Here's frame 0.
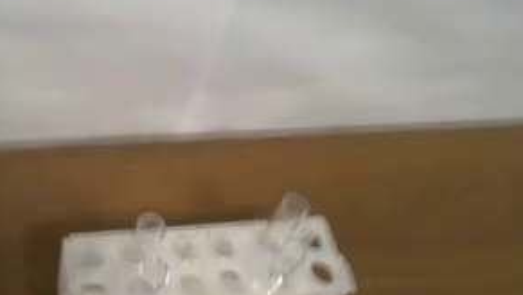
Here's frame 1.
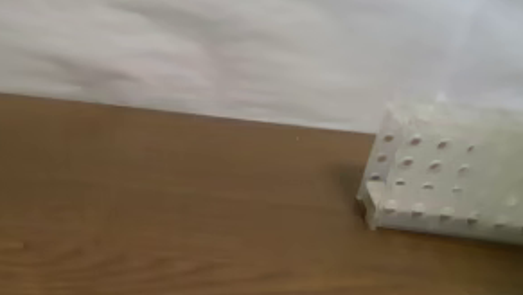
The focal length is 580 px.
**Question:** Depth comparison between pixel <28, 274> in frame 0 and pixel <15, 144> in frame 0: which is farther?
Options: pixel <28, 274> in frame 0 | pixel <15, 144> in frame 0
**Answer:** pixel <15, 144> in frame 0

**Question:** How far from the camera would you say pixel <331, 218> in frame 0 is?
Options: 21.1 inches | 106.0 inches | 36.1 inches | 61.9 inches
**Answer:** 21.1 inches

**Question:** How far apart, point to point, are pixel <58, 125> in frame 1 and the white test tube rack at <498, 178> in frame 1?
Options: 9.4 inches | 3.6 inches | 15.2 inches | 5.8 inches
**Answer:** 15.2 inches

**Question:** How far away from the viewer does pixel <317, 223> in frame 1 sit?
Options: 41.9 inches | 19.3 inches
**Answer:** 19.3 inches

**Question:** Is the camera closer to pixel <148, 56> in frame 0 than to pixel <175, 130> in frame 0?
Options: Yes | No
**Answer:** Yes

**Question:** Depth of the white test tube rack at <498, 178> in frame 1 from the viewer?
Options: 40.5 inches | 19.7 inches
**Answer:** 19.7 inches

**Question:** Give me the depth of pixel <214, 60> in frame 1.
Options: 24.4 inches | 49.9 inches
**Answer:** 24.4 inches

